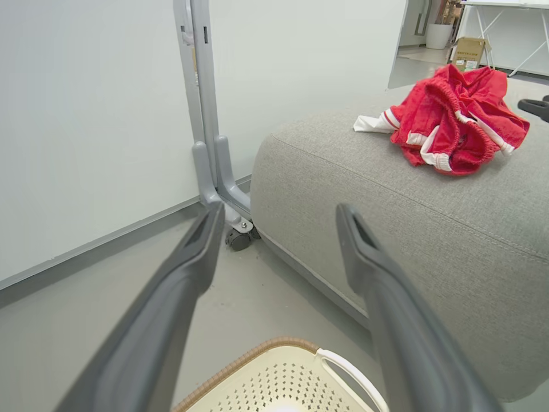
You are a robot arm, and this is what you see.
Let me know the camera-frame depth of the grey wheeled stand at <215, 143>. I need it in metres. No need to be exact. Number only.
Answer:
0.76
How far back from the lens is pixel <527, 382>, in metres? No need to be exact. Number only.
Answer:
0.33
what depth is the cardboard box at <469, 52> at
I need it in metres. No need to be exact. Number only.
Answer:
2.97
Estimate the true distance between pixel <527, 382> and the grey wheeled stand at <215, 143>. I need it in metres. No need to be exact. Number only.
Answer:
0.74
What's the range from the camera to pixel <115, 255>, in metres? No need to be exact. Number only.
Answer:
0.71
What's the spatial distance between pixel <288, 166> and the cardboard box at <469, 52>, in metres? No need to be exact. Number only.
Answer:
3.62
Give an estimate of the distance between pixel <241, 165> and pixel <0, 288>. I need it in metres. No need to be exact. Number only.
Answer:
0.64
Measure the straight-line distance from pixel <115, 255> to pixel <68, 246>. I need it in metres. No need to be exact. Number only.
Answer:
0.12
